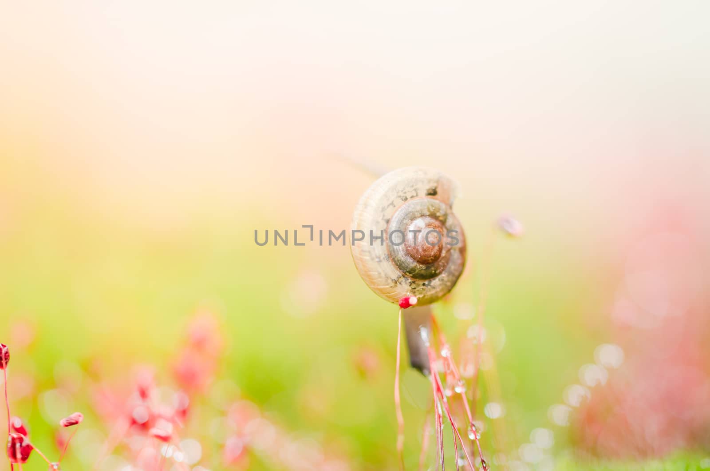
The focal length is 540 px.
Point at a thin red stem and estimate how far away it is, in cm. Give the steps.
Position in the image: (457, 379)
Edges: (433, 315), (483, 460)
Size in pixels = sqrt((483 - 433)**2 + (460 - 315)**2) = 153 px
True size ~ 1.4 cm
Distance = focal length * true size / size in pixels = 540 * 1.4 / 153 = 4.9 cm
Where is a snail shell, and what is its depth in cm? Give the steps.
Position in the image: (403, 240)
Edges: (408, 167), (417, 302)
Size in pixels = sqrt((417 - 408)**2 + (302 - 167)**2) = 135 px
True size ~ 1.2 cm
Distance = focal length * true size / size in pixels = 540 * 1.2 / 135 = 4.8 cm
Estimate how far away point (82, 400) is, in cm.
6.6
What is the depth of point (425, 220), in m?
0.049
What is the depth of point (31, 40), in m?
0.067
